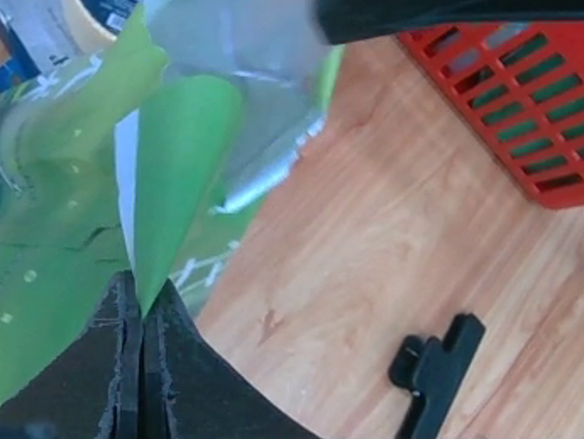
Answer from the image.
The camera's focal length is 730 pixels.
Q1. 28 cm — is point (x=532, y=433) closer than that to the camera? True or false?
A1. false

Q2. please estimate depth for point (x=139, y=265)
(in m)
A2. around 0.127 m

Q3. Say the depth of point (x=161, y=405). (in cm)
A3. around 8.2 cm

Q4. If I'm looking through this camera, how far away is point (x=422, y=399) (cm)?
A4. around 47.4 cm

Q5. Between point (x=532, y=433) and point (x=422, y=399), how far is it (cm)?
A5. around 8.5 cm

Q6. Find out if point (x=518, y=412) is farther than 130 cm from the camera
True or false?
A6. false

